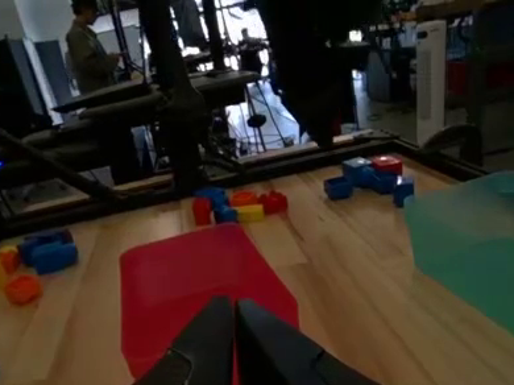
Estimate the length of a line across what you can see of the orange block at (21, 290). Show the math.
Physical size: about 4.2 cm
Endpoints: (8, 297), (40, 281)
Size in pixels = sqrt((40 - 8)^2 + (297 - 281)^2) = 36 px
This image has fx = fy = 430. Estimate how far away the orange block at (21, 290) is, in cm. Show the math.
Depth = focal length * physical size / size in pixels = 430 * 4.2 / 36 = 50.2 cm
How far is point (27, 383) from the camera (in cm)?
38.9
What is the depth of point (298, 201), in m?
0.646
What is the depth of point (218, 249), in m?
0.449
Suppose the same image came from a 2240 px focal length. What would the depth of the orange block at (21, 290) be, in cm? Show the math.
Depth = focal length * physical size / size in pixels = 2240 * 4.2 / 36 = 261.3 cm
